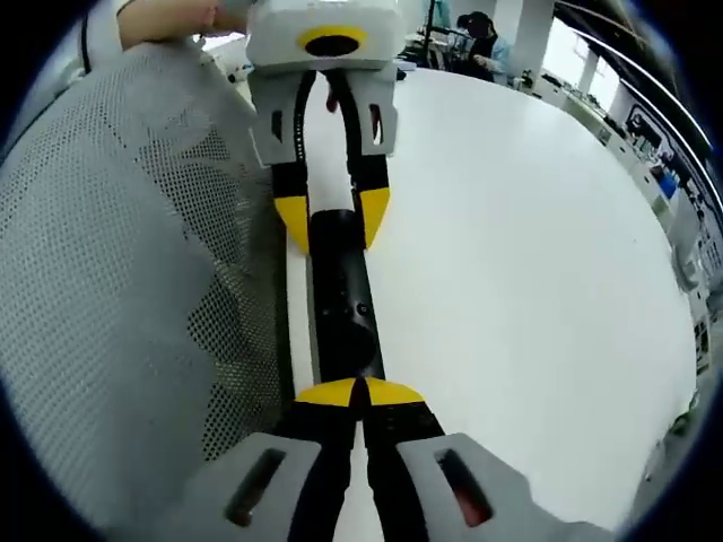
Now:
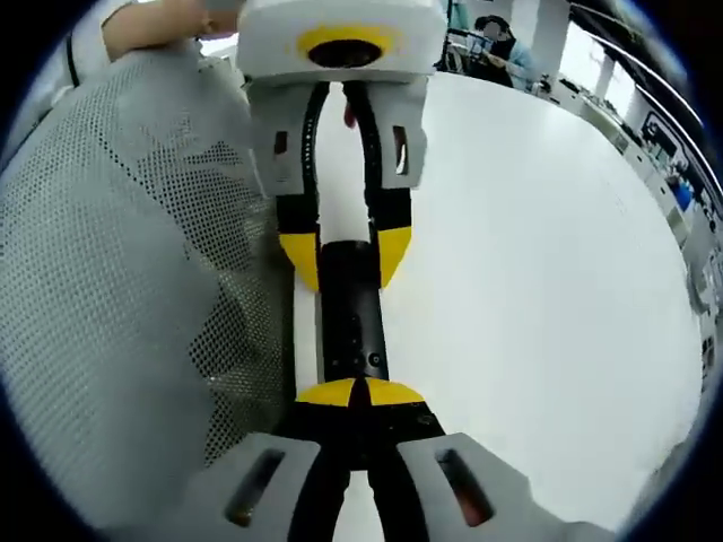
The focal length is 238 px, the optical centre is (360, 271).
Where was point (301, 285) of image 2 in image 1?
[292, 248]
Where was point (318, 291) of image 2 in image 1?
[308, 254]
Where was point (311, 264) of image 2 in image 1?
[302, 225]
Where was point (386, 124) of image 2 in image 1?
[364, 103]
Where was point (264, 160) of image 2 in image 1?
[262, 135]
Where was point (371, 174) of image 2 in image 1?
[352, 145]
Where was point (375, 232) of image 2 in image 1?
[358, 195]
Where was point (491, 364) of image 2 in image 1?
[475, 321]
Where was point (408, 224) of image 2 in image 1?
[386, 185]
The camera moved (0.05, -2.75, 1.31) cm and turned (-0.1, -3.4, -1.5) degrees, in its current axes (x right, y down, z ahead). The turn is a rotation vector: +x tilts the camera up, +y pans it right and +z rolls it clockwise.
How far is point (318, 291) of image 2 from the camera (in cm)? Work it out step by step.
Match in image 1: (308, 254)
Lens distortion: small
Without the rotation = (308, 254) rotated by (0.1, 3.4, 1.5) degrees = (323, 253)
Disparity in y = 253 - 291 = -38 px
Pixels from centre = 253 - 271 = -18 px
Depth = (focal length * move down - pixels from centre * move ahead) / disparity = (238 * (-2.75) - (-18) * 1.31) / (-38) = (-654.5 - (-23.58)) / (-38) = -630.92 / (-38) = 16.6 cm
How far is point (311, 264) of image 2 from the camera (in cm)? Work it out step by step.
Match in image 1: (302, 225)
Lens distortion: small
Without the rotation = (302, 225) rotated by (0.1, 3.4, 1.5) degrees = (318, 224)
Disparity in y = 224 - 264 = -40 px
Pixels from centre = 224 - 271 = -47 px
Depth = (focal length * move down - pixels from centre * move ahead) / disparity = (238 * (-2.75) - (-47) * 1.31) / (-40) = (-654.5 - (-61.57)) / (-40) = -592.93 / (-40) = 14.8 cm
